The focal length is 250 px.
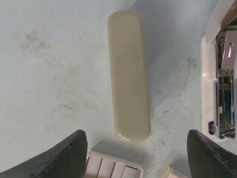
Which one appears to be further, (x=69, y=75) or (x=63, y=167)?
(x=69, y=75)

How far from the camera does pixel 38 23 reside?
238mm

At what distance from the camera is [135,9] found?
0.23 m

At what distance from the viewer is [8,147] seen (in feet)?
0.82

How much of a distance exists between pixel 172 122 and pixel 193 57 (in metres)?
0.07

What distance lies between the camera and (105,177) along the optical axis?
9.64 inches

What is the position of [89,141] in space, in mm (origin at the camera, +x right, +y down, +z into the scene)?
(-29, 52, 249)

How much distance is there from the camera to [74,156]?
0.389ft

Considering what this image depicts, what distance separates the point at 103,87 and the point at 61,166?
148 mm

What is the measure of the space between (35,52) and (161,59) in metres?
0.12

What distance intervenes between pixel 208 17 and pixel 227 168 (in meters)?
0.18

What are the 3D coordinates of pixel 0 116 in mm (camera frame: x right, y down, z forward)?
(-114, 27, 248)

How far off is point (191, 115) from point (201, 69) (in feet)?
0.15

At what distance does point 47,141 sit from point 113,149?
66 millimetres

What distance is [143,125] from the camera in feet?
0.64

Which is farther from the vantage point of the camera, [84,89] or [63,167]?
[84,89]

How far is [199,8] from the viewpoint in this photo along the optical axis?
232 millimetres

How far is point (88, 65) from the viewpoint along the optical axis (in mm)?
241

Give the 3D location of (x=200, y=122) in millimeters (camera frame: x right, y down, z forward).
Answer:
(83, 33, 244)

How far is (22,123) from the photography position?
0.25m
